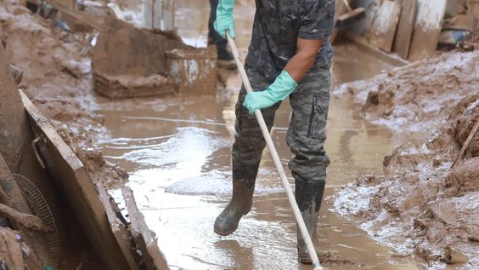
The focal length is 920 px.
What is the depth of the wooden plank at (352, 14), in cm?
1107.8
